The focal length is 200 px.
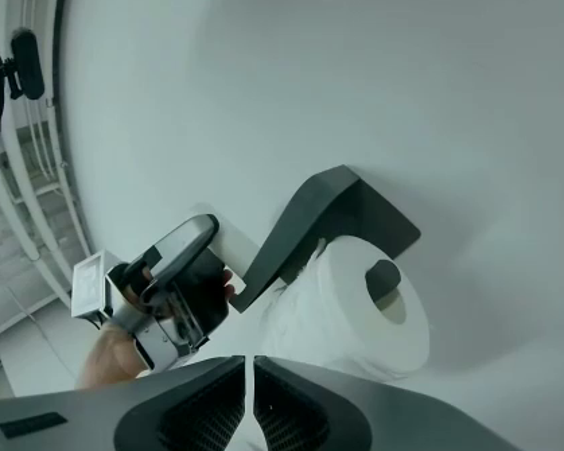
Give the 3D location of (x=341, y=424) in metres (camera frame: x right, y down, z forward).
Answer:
(0.020, 0.057, 0.043)

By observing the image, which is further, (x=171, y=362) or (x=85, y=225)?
(x=85, y=225)

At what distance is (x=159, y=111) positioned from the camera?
30.3 cm

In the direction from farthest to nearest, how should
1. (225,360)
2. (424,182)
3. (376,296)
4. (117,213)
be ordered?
(117,213)
(424,182)
(376,296)
(225,360)

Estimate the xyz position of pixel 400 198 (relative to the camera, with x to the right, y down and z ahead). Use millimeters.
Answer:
(108, -26, 178)

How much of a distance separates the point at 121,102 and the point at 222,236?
467mm

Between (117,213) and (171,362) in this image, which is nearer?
(171,362)

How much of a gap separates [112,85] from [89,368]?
23.57 inches

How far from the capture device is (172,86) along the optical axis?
269 millimetres

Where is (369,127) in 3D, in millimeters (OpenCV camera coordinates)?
(78, -88, 173)

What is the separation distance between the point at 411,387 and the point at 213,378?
0.316 m

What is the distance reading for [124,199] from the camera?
529 millimetres

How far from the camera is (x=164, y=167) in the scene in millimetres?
350

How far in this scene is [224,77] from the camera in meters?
0.223

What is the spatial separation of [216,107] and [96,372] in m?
0.357

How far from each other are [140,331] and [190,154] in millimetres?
264

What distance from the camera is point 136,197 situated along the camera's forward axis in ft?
1.531

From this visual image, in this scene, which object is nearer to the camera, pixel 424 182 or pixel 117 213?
pixel 424 182

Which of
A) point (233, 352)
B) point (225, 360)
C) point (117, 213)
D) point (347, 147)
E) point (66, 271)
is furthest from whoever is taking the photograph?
point (66, 271)

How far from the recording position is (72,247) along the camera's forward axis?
1.297 m

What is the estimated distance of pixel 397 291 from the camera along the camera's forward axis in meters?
0.122

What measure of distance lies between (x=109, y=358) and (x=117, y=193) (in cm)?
59.7

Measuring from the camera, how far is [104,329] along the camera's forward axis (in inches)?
5.96
